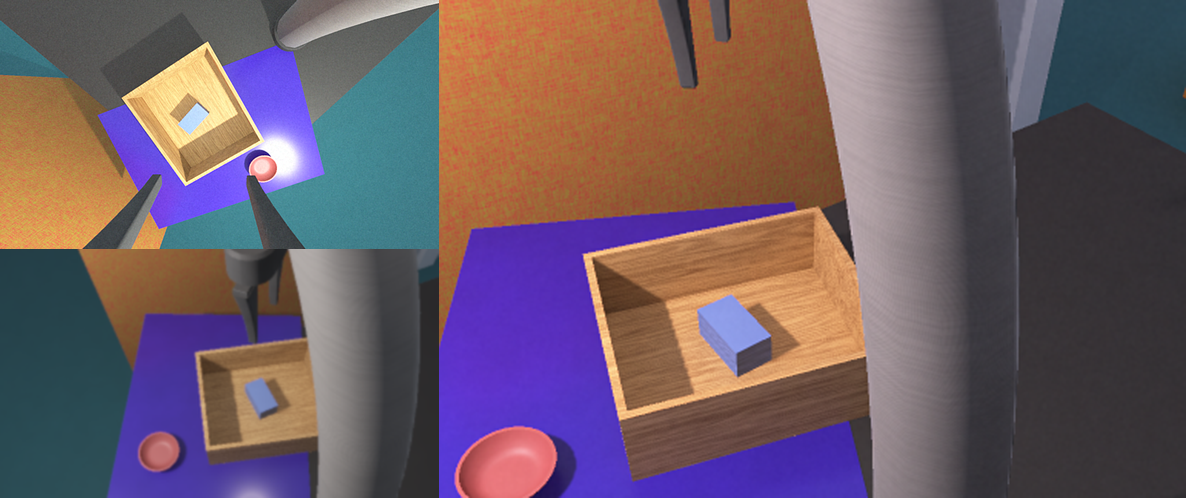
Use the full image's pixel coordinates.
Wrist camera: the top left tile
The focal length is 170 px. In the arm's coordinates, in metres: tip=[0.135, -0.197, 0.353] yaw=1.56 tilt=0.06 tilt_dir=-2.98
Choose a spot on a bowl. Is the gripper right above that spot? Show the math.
Bowl: at (263, 168)
Where the gripper would land: (213, 112)
Offset right in the image ≈ 0.143 m
Offset up in the image ≈ -0.151 m
Image right, in the arm's axes = (cos(yaw), sin(yaw)) = (cos(1.56), sin(1.56)) = (0.011, 1.000)
Image up, in the arm's axes = (-sin(yaw), cos(yaw)) = (-1.000, 0.011)
Move = offset right × image right + offset up × image up = 0.143 × (0.011, 1.000) + (-0.151) × (-1.000, 0.011) = (0.153, 0.141) m
Target = tip + move = (0.135, -0.197) + (0.153, 0.141) = (0.288, -0.056) m
Length of the move = √(0.153² + 0.141²) = 0.208 m
Lined up (within 0.02 m)? 0.208 ≥ 0.02, so no
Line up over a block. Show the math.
Block: at (193, 118)
Where the gripper would land: (213, 112)
Offset right in the image ≈ -0.046 m
Offset up in the image ≈ -0.009 m
Image right, in the arm's axes = (cos(yaw), sin(yaw)) = (cos(1.56), sin(1.56)) = (0.011, 1.000)
Image up, in the arm's axes = (-sin(yaw), cos(yaw)) = (-1.000, 0.011)
Move = offset right × image right + offset up × image up = -0.046 × (0.011, 1.000) + (-0.009) × (-1.000, 0.011) = (0.008, -0.046) m
Target = tip + move = (0.135, -0.197) + (0.008, -0.046) = (0.143, -0.243) m
Length of the move = √(0.008² + (-0.046)²) = 0.047 m
Lined up already (within 0.02 m)? 0.047 ≥ 0.02, so no
